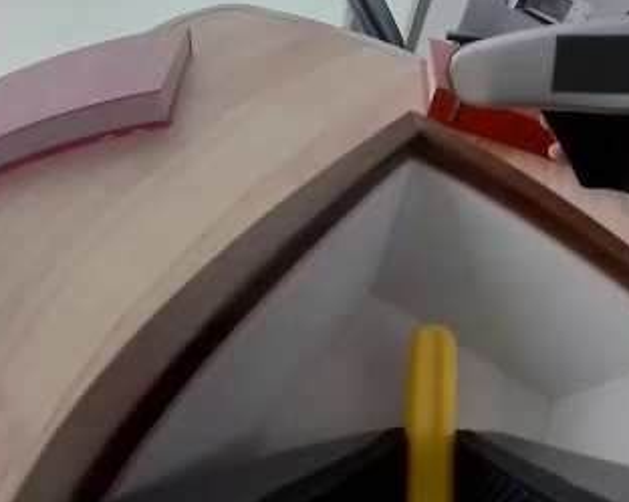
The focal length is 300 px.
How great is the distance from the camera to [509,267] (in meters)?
0.082

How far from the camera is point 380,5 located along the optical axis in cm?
64.6

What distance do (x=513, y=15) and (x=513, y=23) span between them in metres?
0.064

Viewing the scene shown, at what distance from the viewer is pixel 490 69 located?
8.8cm

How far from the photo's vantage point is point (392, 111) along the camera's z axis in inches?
10.64

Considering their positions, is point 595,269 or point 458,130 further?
point 458,130

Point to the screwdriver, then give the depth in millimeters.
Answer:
(428,434), 85 millimeters

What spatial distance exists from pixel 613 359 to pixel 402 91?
0.313m

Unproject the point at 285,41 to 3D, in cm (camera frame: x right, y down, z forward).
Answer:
(-5.2, -26.3, 36.5)

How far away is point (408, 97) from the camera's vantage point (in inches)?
11.49

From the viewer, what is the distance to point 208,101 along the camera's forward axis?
0.876 ft

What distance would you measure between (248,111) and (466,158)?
22.6 cm

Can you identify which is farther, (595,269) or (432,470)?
(432,470)

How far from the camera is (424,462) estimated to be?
0.083 m

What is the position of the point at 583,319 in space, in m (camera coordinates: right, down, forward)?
(0.086, 0.022, 0.071)

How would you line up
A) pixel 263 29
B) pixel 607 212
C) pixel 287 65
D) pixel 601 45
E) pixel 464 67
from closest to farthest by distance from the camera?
1. pixel 601 45
2. pixel 464 67
3. pixel 607 212
4. pixel 287 65
5. pixel 263 29

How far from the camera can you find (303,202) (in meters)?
0.068
